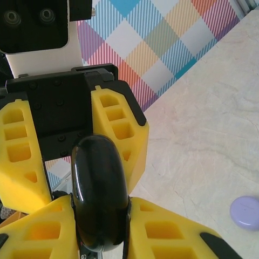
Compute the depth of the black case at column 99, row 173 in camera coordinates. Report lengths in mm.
75 mm, roughly.
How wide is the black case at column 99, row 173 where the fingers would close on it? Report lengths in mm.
It measures about 20 mm.
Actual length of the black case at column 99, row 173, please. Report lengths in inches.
About 1.6 in.
